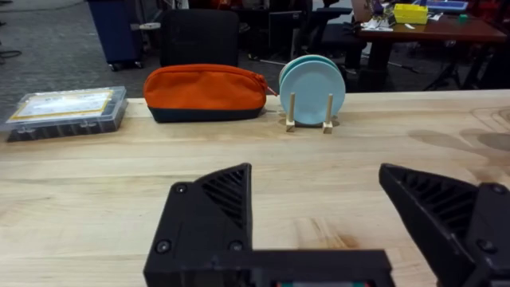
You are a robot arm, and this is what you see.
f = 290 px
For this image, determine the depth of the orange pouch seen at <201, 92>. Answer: about 54.9 centimetres
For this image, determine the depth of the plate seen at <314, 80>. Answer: about 50.4 centimetres
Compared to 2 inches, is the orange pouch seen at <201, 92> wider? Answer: yes
